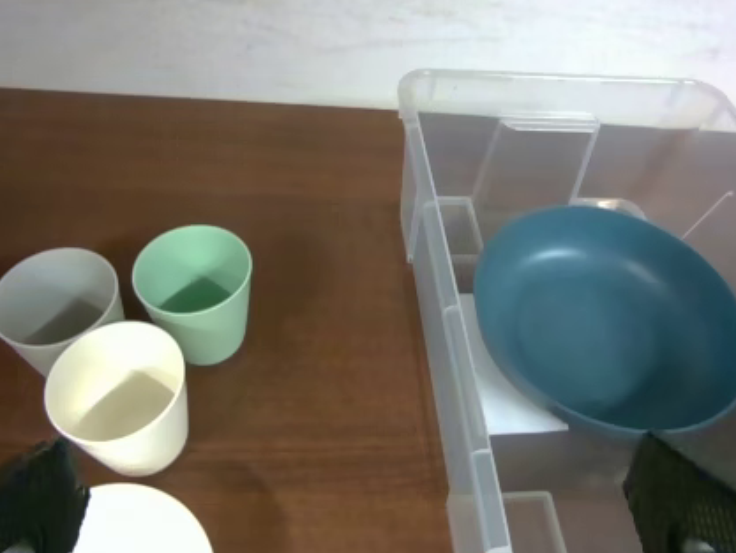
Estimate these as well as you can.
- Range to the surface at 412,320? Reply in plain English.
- 46.8 cm.
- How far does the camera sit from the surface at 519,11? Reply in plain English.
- Roughly 56.5 cm from the viewpoint.
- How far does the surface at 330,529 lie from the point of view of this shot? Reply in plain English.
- Somewhere near 36.4 cm.
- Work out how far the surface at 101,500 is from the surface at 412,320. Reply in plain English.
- The distance is about 25.3 cm.
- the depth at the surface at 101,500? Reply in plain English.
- 32.1 cm or so.
